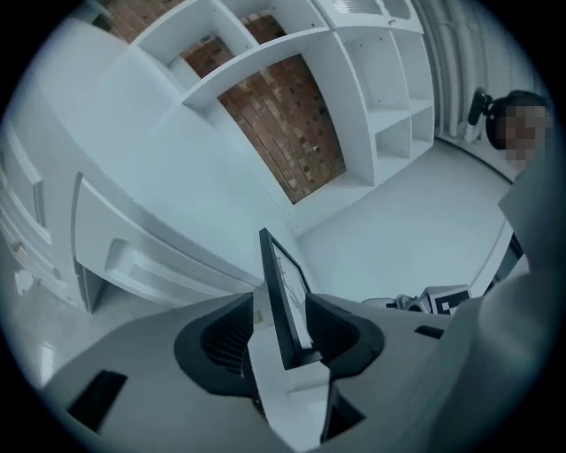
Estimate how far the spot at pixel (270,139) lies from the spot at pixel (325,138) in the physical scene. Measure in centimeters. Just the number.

32.9

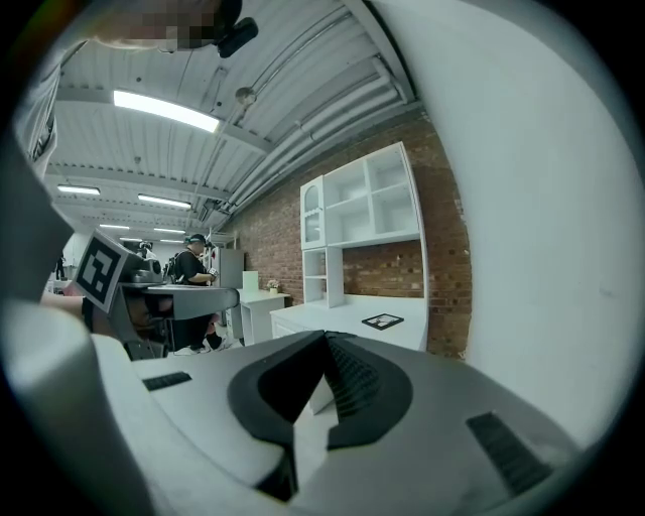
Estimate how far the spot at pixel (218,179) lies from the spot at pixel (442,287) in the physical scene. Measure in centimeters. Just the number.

385.8

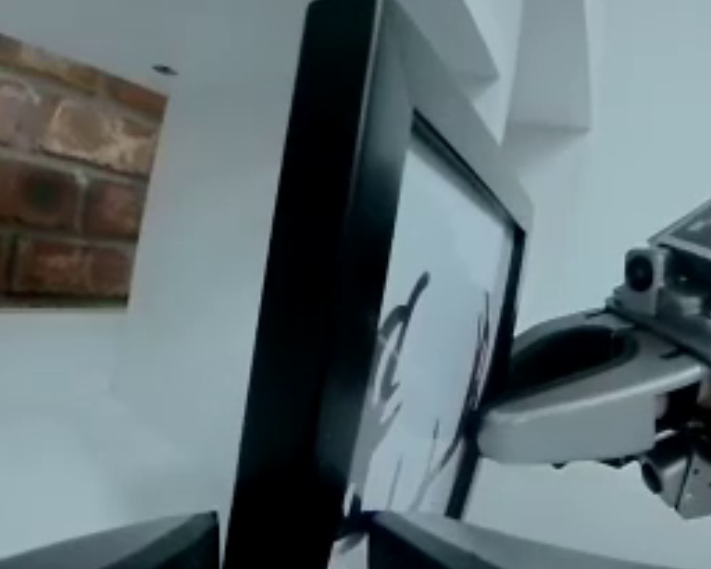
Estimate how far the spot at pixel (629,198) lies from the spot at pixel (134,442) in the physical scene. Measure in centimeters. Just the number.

86.4

